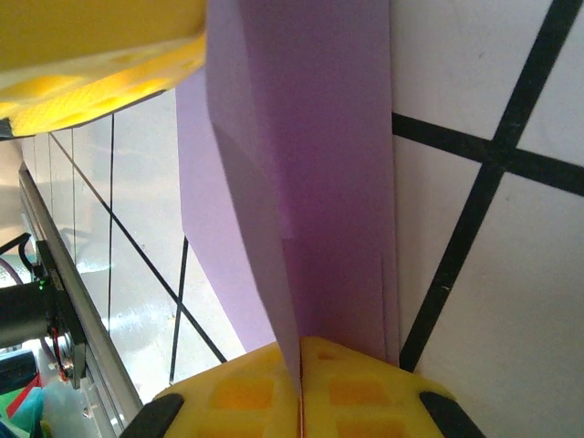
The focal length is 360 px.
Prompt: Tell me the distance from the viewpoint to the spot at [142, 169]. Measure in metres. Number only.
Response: 0.177

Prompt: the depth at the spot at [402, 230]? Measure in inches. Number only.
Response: 2.9

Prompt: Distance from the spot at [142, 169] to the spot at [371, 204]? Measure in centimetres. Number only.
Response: 13.6

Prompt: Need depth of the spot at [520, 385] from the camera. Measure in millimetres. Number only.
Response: 60

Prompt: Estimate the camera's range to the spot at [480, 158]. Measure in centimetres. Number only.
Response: 6.1

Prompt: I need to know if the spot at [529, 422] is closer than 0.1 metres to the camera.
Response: yes

